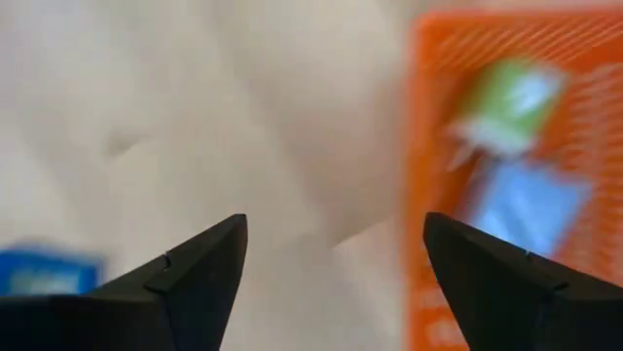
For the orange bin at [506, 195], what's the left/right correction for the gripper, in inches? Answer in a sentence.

The lateral move that lines the hand up with the orange bin at [506, 195] is 3.4 inches right.

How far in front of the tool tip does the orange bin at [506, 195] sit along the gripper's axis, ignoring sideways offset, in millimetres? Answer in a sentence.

In the gripper's forward direction, the gap from the tips to the orange bin at [506, 195] measures 44 millimetres.

